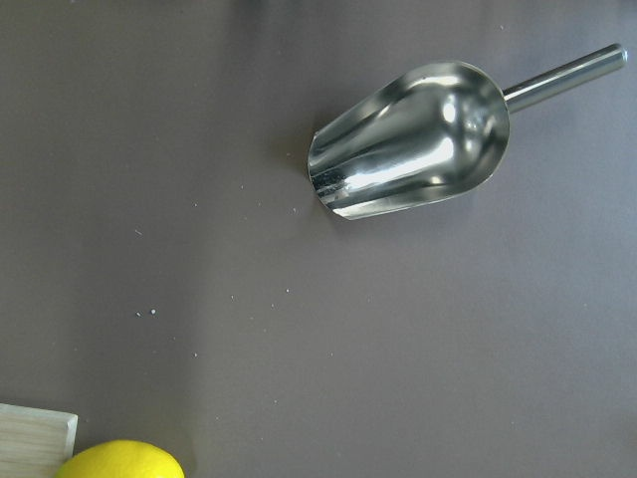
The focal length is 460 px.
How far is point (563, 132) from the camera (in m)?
0.385
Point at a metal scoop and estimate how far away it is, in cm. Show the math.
Location: (423, 139)
Endpoints: (434, 63), (497, 164)
Span in the image = sqrt((497 - 434)^2 + (164 - 63)^2) = 119 px
Actual span: about 8.6 cm
Distance from the camera = focal length * actual span / span in the image = 460 * 8.6 / 119 = 33.2 cm
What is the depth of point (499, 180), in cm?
38.0
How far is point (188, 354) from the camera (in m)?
0.353
